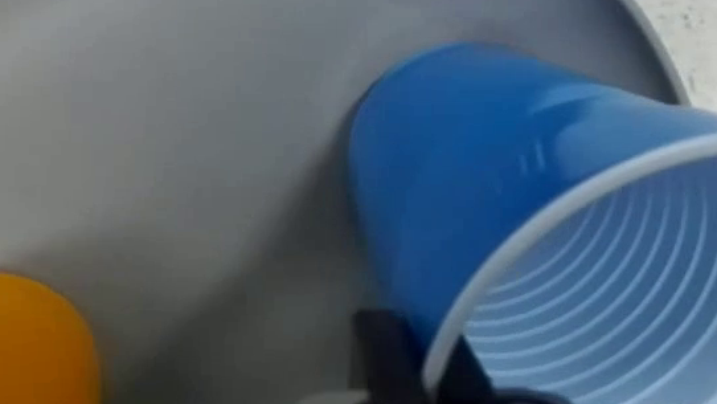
How far from the camera would you say pixel [582, 126] is?
159 mm

Need depth of pixel [36, 139] from the camera.
244 mm

Pixel [314, 273] closer than 400 mm to the lens? Return a boolean.
True

what is distance of pixel [148, 282] to the camera
263 mm

Please tell me the depth of pixel [207, 11] as seen from the camera.
241 mm

